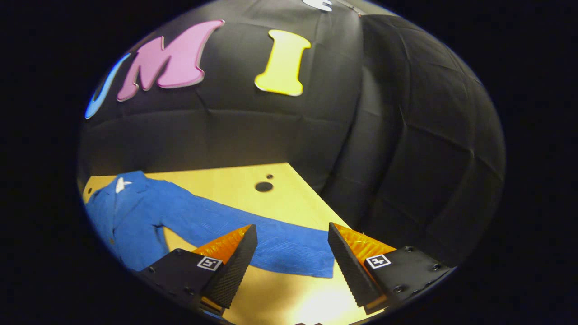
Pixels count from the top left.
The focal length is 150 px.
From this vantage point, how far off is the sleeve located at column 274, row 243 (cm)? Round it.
22 centimetres
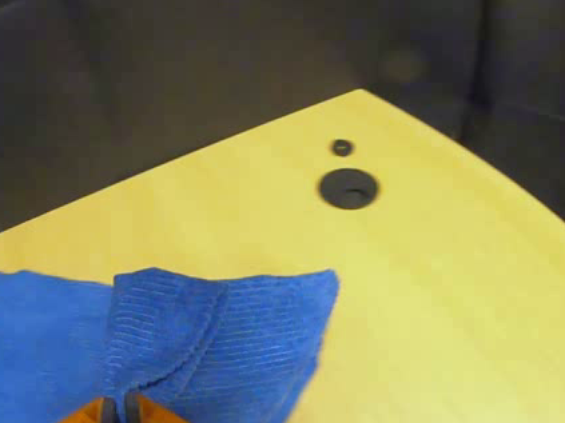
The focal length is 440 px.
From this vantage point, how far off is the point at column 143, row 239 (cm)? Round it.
35 centimetres
